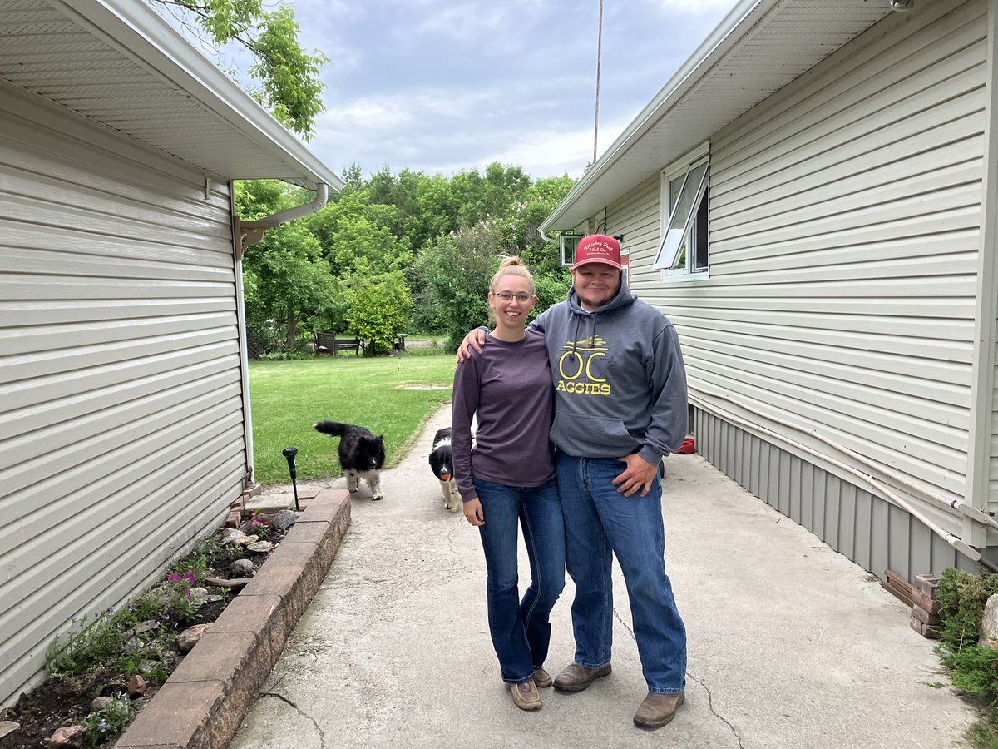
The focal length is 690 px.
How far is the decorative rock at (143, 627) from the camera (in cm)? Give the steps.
Endpoints: (123, 634), (159, 621)
Real size ≈ 19.6 cm
Apparent size = √((159 - 123)² + (634 - 621)²) = 38 px
Depth = focal length · real size / apparent size = 690 · 19.6 / 38 = 355.9 cm
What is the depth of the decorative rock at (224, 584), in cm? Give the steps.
Endpoints: (203, 581), (248, 582)
Real size ≈ 26.8 cm
Apparent size = √((248 - 203)² + (582 - 581)²) = 45 px
Depth = focal length · real size / apparent size = 690 · 26.8 / 45 = 410.9 cm
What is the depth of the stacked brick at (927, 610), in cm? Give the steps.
Endpoints: (925, 574), (925, 637)
Real size ≈ 31.3 cm
Apparent size = 637 - 574 = 63 px
Depth = focal length · real size / apparent size = 690 · 31.3 / 63 = 342.8 cm
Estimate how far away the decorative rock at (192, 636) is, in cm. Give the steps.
Endpoints: (208, 622), (183, 653)
Real size ≈ 19.2 cm
Apparent size = √((208 - 183)² + (653 - 622)²) = 40 px
Depth = focal length · real size / apparent size = 690 · 19.2 / 40 = 331.2 cm
